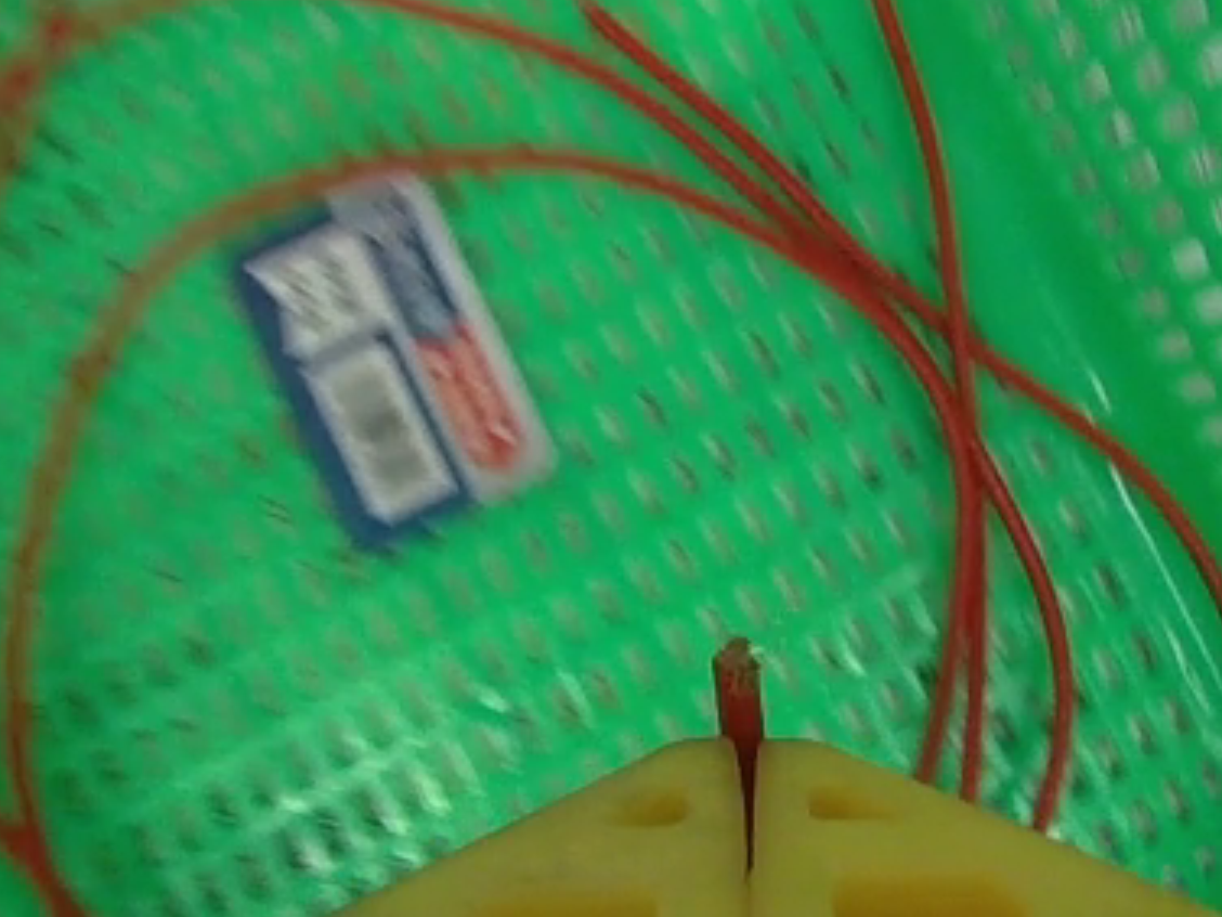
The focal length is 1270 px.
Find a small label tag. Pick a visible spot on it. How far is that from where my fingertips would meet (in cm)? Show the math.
Where the fingertips would meet: pixel (747, 808), depth: about 9.3 cm
Small label tag: pixel (378, 333), depth: about 20.0 cm
Forward = object depth - fingertip depth = 20.0 - 9.3 = 10.7 cm
Right of the fingertips: about -5.7 cm
Down from the fingertips: about -3.4 cm
Total distance = sqrt(forward^2 + right^2 + down^2) = sqrt(10.7^2 + (-5.7)^2 + (-3.4)^2) = 12.6 cm
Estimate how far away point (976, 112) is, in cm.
20.6
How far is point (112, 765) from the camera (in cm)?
19.2
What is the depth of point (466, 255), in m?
0.203
